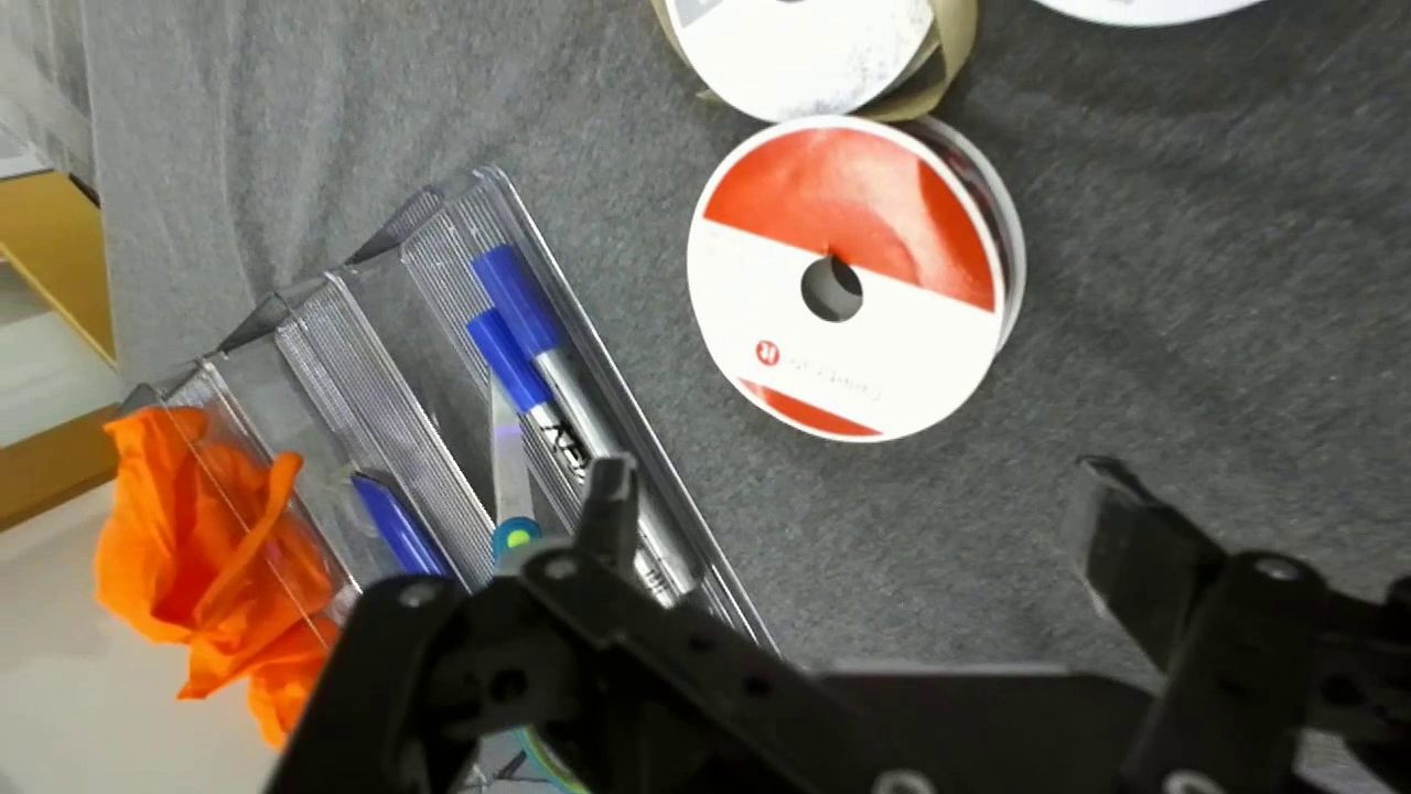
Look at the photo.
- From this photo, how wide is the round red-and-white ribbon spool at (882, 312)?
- 10.4cm
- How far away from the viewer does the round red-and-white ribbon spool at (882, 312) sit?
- 23.5cm
